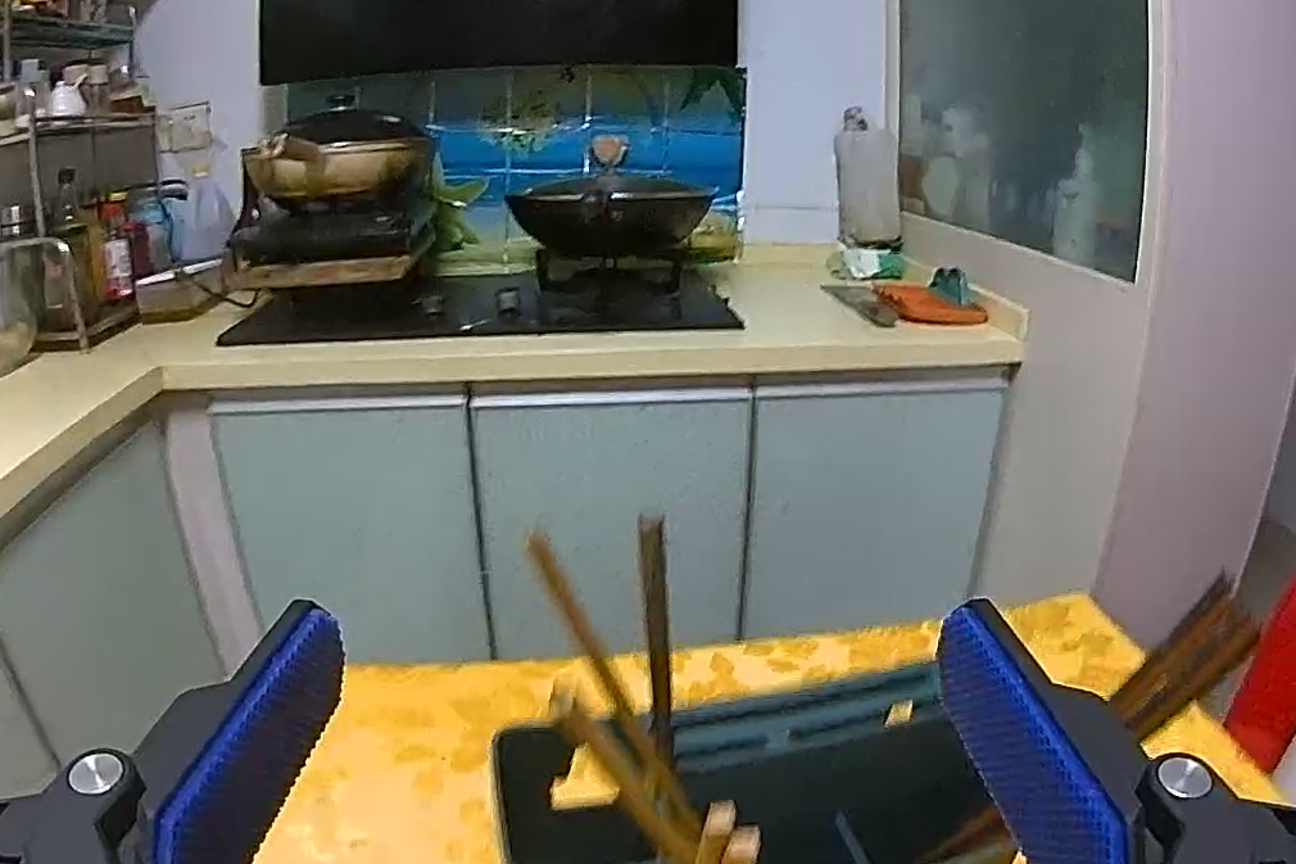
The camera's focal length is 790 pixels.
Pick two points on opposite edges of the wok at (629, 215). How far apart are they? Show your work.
Physical size ≈ 28.4 cm
Opposite edges: (513, 215), (705, 215)
Size in pixels = 705 - 513 = 192 px
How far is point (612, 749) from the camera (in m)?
0.176
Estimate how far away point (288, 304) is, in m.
1.196
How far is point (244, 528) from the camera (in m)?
1.023
